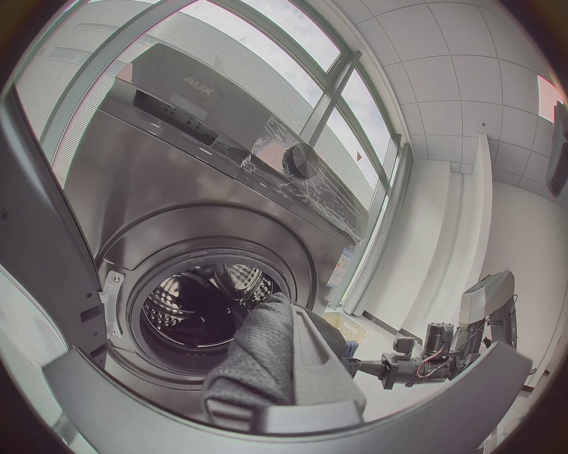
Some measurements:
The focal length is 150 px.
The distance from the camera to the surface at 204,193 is 0.18 m.
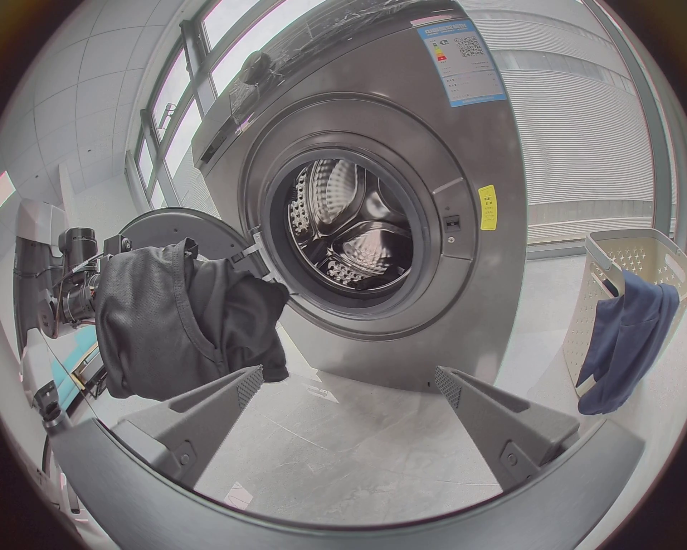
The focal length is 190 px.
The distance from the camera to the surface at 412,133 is 0.18 m.
